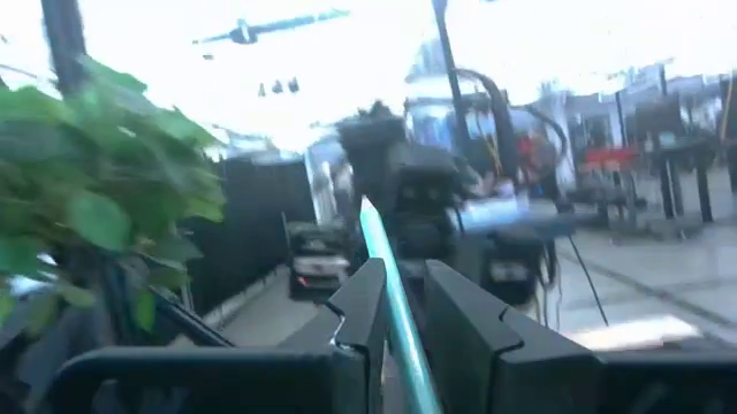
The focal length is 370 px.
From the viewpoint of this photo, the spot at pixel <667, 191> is 4.1 meters away.
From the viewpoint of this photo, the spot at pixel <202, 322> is 0.5 meters away.
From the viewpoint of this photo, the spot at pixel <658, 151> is 4.1 meters away.
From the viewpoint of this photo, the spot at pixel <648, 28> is 3.9 meters away.
